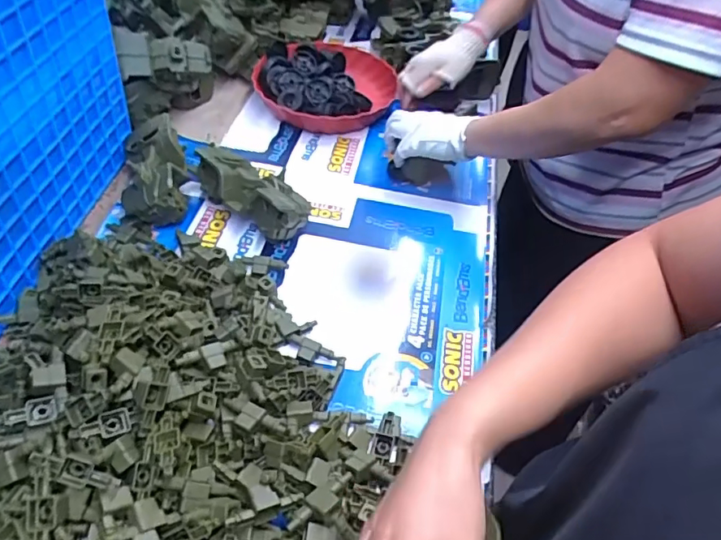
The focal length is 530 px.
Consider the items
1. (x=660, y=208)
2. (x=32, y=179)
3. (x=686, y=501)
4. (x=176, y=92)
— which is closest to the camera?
(x=686, y=501)

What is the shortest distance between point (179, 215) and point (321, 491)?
40.7 cm

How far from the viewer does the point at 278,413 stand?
0.51 meters

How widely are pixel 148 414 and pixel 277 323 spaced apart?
185 millimetres

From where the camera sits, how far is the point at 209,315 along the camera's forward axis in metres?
0.57

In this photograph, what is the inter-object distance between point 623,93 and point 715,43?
0.257 feet

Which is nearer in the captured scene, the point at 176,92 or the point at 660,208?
the point at 660,208

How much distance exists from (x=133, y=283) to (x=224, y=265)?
107 mm

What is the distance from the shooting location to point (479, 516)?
27.8 centimetres

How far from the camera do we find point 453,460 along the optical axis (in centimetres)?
28.6

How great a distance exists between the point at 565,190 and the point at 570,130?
187mm

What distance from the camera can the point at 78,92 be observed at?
0.62m

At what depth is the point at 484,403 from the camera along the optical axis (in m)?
0.31

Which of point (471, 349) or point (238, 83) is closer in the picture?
point (471, 349)

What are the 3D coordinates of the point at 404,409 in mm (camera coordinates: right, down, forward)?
(47, 148, 561)

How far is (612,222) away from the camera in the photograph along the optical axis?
70.1cm

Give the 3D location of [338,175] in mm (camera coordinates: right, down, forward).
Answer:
(-34, -144, 806)

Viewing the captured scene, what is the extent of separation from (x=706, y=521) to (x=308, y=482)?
34.3 cm

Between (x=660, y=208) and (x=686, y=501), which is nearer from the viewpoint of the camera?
(x=686, y=501)

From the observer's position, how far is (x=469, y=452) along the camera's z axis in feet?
0.94

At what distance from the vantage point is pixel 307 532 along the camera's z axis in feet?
1.43

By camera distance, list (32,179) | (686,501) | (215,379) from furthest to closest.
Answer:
(32,179)
(215,379)
(686,501)

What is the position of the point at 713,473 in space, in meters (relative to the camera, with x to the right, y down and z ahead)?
(0.119, 0.069, 0.178)
